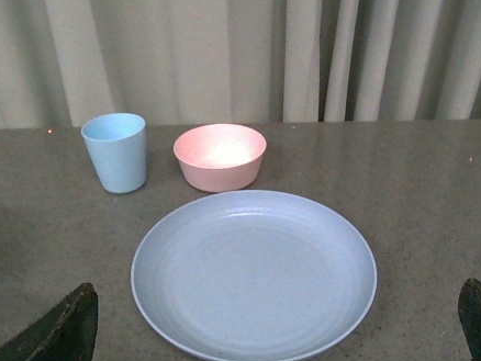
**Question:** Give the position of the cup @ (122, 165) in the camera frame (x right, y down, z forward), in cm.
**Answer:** (-14.0, -3.5, 51.7)

